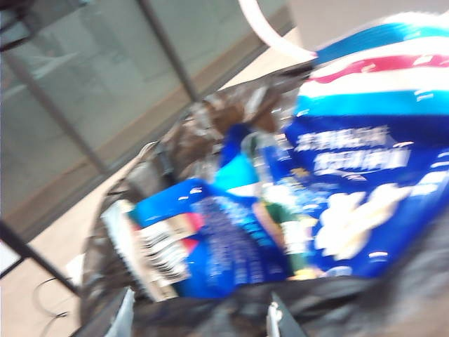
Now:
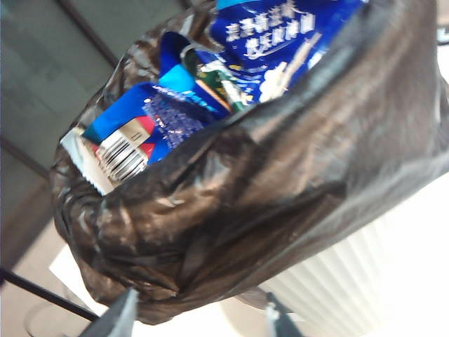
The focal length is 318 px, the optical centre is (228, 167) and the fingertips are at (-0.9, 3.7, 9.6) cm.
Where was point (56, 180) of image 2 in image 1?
[89, 259]
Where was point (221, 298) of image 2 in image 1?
out of view
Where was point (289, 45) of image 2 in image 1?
[369, 174]
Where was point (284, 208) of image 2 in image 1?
out of view
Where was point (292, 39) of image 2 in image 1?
[374, 169]
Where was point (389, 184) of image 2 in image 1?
out of view
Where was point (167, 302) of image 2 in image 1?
out of view
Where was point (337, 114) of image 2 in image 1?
out of view
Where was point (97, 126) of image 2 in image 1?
[142, 210]
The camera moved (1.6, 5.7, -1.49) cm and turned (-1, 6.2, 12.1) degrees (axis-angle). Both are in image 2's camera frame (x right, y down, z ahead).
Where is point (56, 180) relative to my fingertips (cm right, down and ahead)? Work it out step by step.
In image 1: (89, 259)
Lens distortion: small
With the camera's turn undone = (89, 259) rotated by (1, -6.2, -12.1) degrees = (70, 290)
Shift in y = 290 - 180 = 110 px
Pixels from centre = 290 - 167 = 123 px
Depth = (focal length * move down - pixels from centre * move ahead) / shift = (318 * 5.7 - 123 * (-1.49)) / 110 = (1812.6 - (-183.27)) / 110 = 1995.87 / 110 = 18.1 cm
Right of the camera = (x - centre x) * depth / focal length = (56 - 228) * 18.1 / 318 = -9.8 cm
Down from the camera = (y - centre y) * depth / focal length = (180 - 167) * 18.1 / 318 = 0.7 cm
From the fingertips = (right, down, depth) - fingertips = (-9.8, 0.7, 18.1) - (-0.9, 3.7, 9.6) = (-8.9, -3.0, 8.5) cm
If I closed now, would that point be between the fingertips? no
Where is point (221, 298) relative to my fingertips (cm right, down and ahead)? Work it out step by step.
In image 1: out of view, so can't triangulate
Depth ~ 13.2 cm
Right of the camera = (x - centre x) * depth / focal length = (221 - 228) * 13.2 / 318 = -0.3 cm
Down from the camera = (y - centre y) * depth / focal length = (298 - 167) * 13.2 / 318 = 5.4 cm
From the fingertips = (right, down, depth) - fingertips = (-0.3, 5.4, 13.2) - (-0.9, 3.7, 9.6) = (0.6, 1.7, 3.6) cm
If I closed now, would that point be between the fingertips? no
